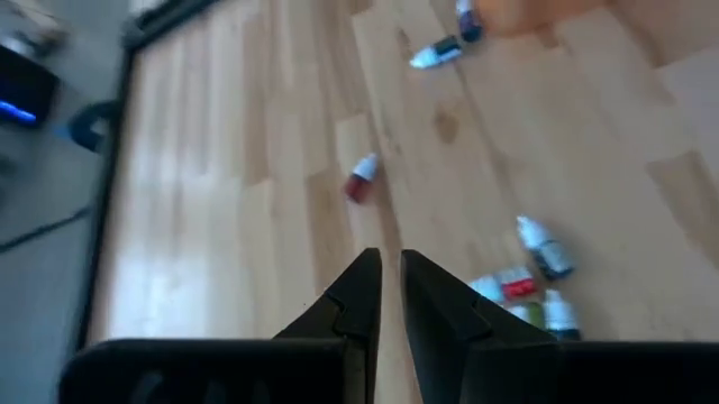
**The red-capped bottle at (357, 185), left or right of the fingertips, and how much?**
1.5 centimetres left

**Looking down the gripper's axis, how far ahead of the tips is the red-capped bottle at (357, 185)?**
21.6 centimetres

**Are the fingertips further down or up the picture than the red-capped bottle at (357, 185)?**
down

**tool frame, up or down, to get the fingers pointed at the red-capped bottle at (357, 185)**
down

